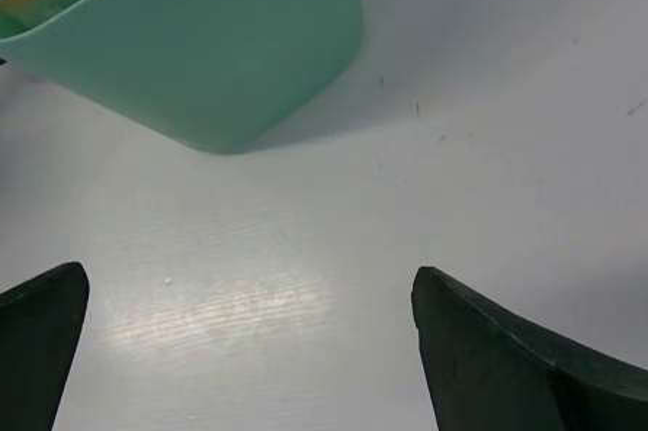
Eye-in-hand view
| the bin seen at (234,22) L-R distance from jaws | 1.2cm left |
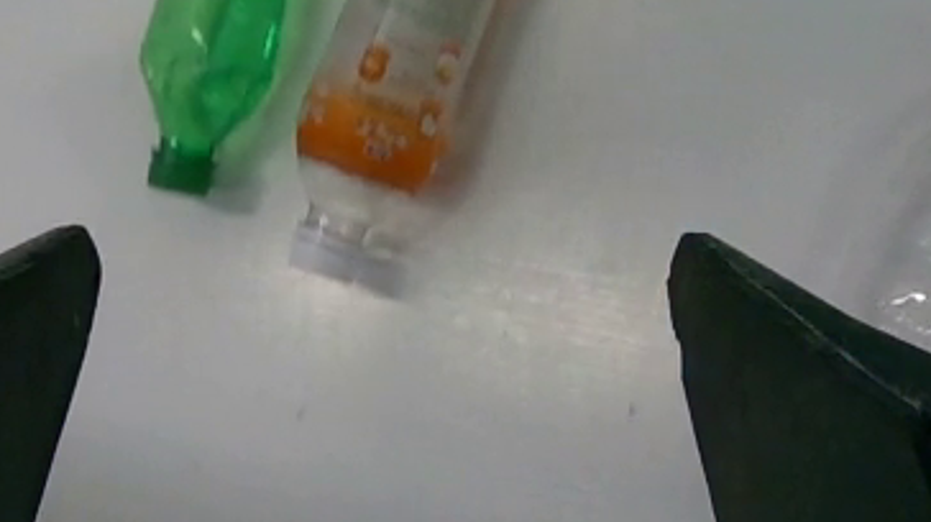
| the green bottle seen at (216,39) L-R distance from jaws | 8.9cm left |
